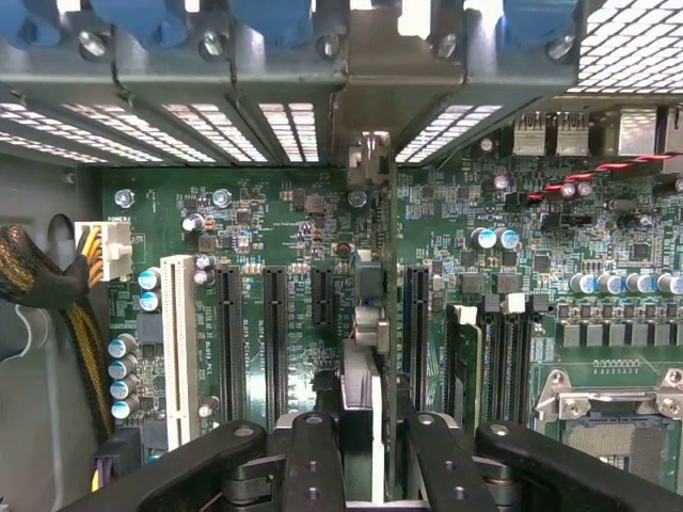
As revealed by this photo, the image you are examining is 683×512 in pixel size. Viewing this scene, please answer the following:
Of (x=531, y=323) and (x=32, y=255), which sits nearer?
(x=32, y=255)

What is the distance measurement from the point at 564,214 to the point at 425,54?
128mm

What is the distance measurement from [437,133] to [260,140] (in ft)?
0.169

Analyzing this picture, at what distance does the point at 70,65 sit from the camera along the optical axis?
0.072m

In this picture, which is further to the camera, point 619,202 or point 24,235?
point 619,202

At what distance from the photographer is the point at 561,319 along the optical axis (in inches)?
7.50

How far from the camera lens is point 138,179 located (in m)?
0.180

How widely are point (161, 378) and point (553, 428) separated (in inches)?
7.15

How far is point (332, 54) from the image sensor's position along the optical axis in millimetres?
74

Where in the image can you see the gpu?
[374, 319]

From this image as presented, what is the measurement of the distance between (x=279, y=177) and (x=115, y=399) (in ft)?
0.395

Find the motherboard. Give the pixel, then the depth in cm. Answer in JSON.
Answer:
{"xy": [279, 212], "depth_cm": 18.3}

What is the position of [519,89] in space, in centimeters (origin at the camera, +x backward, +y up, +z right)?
(-7.9, 3.3, 3.4)

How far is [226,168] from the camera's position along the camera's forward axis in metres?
0.181

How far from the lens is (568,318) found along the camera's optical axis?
0.190 metres

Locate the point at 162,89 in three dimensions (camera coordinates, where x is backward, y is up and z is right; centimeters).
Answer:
(-7.8, 3.2, -3.3)

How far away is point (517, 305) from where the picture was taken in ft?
0.560

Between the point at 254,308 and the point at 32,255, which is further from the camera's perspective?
the point at 254,308

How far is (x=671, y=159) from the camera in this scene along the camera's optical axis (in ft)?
0.514
